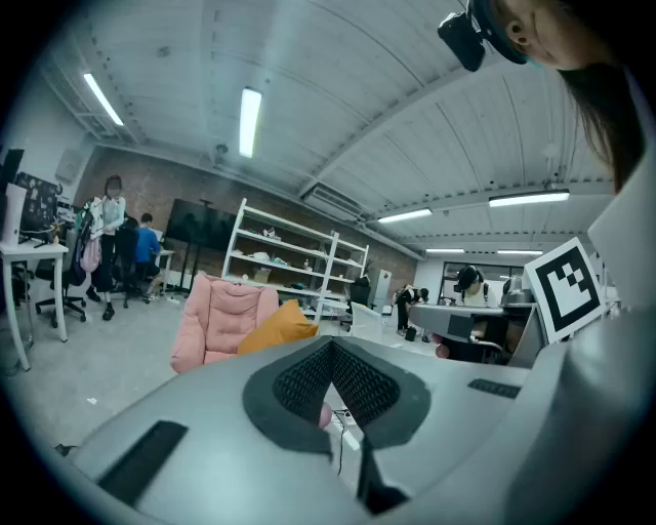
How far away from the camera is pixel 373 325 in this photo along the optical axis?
1366mm

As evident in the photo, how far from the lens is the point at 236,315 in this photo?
3.329ft

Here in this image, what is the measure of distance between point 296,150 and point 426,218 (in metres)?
3.31

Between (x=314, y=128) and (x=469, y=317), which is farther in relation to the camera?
(x=314, y=128)

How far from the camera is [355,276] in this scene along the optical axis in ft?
15.06

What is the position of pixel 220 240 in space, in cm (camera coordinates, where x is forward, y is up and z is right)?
(246.1, 37.5, -197.6)

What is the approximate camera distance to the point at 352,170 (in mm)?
2484

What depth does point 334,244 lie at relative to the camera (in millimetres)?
3411

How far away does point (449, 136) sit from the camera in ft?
4.12

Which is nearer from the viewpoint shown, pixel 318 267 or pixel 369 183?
pixel 369 183

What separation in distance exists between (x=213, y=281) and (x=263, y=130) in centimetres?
226.0

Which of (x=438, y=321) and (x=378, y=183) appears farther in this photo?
(x=378, y=183)

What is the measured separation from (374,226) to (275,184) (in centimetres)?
313.2

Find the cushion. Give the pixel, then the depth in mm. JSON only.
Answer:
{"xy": [279, 325], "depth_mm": 734}

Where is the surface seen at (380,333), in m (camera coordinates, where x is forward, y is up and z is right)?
(1.284, -0.654, 0.455)

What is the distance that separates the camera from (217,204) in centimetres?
268.9

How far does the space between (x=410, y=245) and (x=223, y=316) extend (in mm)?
6040

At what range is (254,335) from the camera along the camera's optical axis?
2.563 ft
